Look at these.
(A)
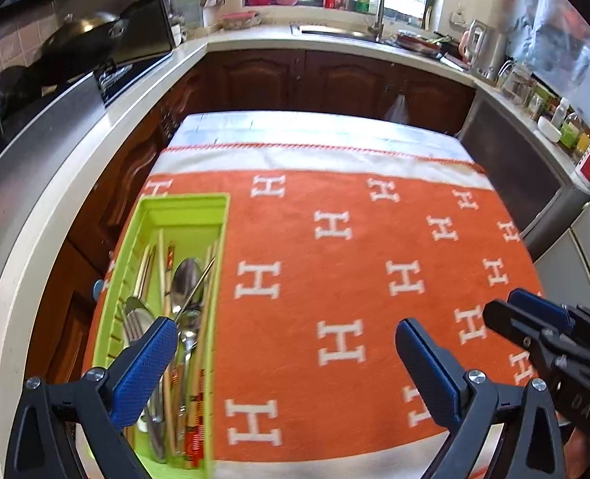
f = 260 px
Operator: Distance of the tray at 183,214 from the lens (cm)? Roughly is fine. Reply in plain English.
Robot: The tray at 183,214 sits 30 centimeters from the camera.
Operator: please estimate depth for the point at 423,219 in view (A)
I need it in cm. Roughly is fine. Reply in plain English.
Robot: The depth of the point at 423,219 in view (A) is 35 centimeters.
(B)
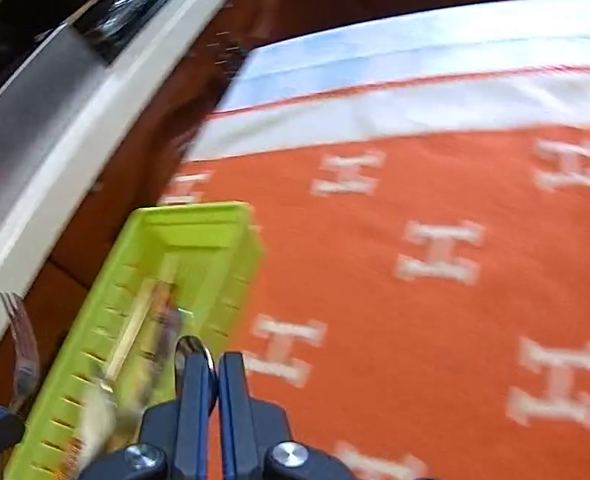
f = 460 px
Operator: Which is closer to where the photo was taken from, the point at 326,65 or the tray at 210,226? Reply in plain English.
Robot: Between the point at 326,65 and the tray at 210,226, the lens is nearest to the tray at 210,226.
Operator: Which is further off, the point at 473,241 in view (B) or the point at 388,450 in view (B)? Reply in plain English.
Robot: Of the point at 473,241 in view (B) and the point at 388,450 in view (B), the more distant from the viewpoint is the point at 473,241 in view (B).
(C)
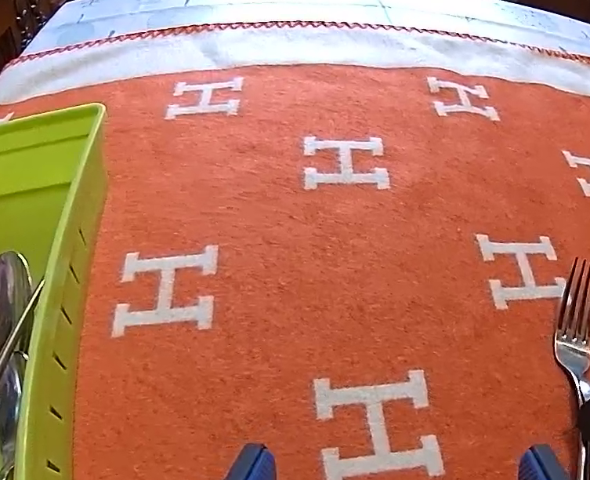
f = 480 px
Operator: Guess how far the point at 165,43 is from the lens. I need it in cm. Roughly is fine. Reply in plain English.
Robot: Looking through the camera, the point at 165,43 is about 36 centimeters away.
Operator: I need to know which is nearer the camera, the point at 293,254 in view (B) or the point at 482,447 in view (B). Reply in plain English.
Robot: Of the two, the point at 293,254 in view (B) and the point at 482,447 in view (B), the one nearest the camera is the point at 482,447 in view (B).
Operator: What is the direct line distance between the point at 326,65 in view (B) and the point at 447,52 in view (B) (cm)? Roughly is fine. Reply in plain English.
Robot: The direct distance between the point at 326,65 in view (B) and the point at 447,52 in view (B) works out to 14 centimeters.
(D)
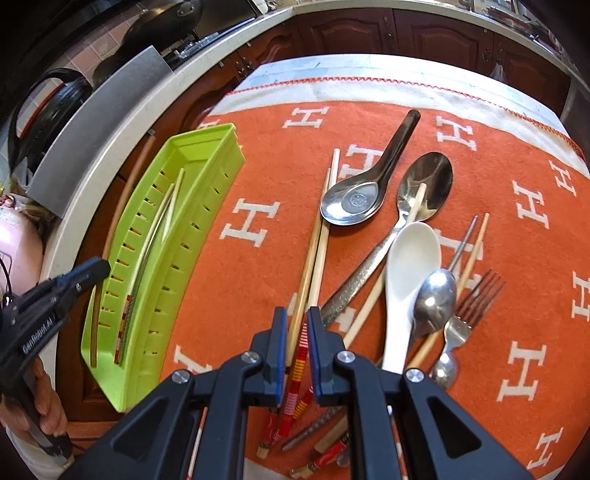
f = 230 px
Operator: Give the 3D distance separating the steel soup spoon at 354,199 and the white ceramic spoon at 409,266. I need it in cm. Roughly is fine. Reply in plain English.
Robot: The Euclidean distance from the steel soup spoon at 354,199 to the white ceramic spoon at 409,266 measures 7 centimeters.
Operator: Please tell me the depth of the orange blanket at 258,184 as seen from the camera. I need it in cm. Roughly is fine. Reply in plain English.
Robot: The orange blanket at 258,184 is at a depth of 21 centimeters.
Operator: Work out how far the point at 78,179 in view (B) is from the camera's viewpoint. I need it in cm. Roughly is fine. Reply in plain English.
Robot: Along the camera's viewing axis, the point at 78,179 in view (B) is 41 centimeters out.
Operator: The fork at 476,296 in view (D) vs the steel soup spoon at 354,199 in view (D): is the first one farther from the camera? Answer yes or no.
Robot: No
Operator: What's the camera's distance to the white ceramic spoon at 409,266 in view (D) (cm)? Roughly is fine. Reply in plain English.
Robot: The white ceramic spoon at 409,266 in view (D) sits 13 centimeters from the camera.
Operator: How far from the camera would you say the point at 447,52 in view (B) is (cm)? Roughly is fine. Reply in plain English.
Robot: The distance from the camera to the point at 447,52 in view (B) is 40 centimeters.
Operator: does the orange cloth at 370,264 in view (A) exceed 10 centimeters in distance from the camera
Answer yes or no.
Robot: Yes
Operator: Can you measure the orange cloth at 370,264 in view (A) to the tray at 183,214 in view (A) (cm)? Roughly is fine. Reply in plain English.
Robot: The Euclidean distance from the orange cloth at 370,264 in view (A) to the tray at 183,214 in view (A) measures 24 centimeters.
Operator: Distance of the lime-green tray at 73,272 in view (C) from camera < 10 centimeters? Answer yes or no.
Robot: No
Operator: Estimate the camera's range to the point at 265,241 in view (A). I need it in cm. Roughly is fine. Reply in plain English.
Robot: The camera is separated from the point at 265,241 in view (A) by 31 centimeters.
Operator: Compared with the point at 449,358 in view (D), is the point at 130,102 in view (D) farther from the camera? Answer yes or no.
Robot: Yes
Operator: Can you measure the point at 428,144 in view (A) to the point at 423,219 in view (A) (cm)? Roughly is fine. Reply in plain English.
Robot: As the crow flies, the point at 428,144 in view (A) to the point at 423,219 in view (A) is 26 centimeters.
